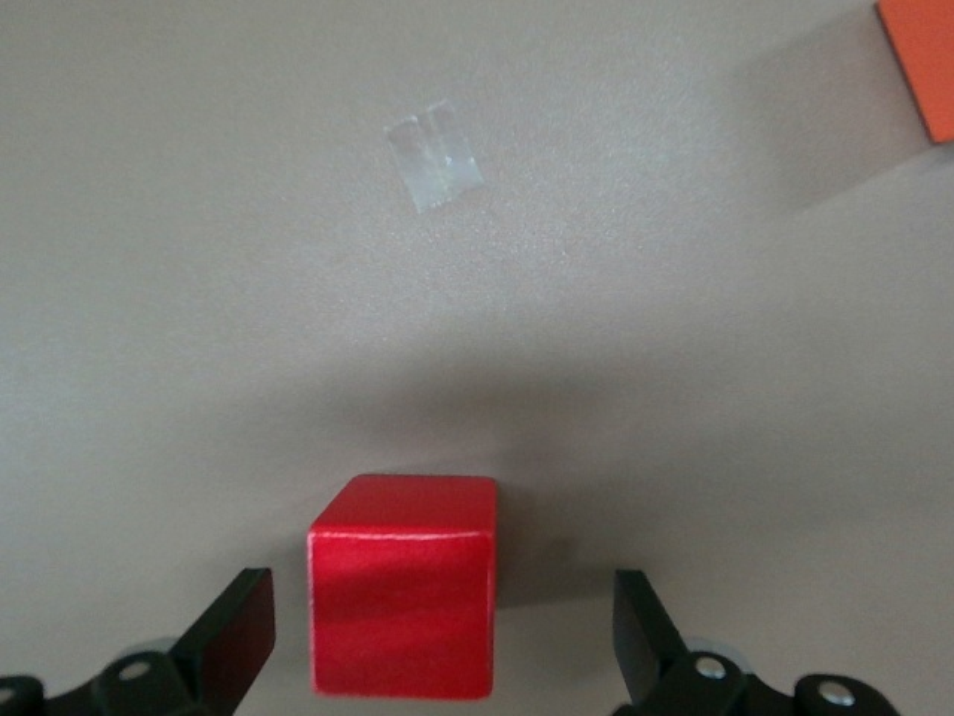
Query: Treating the picture as a map oriented with north at the top, which is further south: the red block at pixel column 403, row 548 or the orange block at pixel column 918, row 26?
Result: the red block
Query: Seen from the camera, is the motion right or left when the hand shifts sideways from where the orange block at pixel column 918, row 26 is to where the red block at pixel column 403, row 548 is?
Result: left
Query: Splitting the photo down the middle, which half would be wrong to throw away if the orange block at pixel column 918, row 26 is needed, left or right?
Result: right
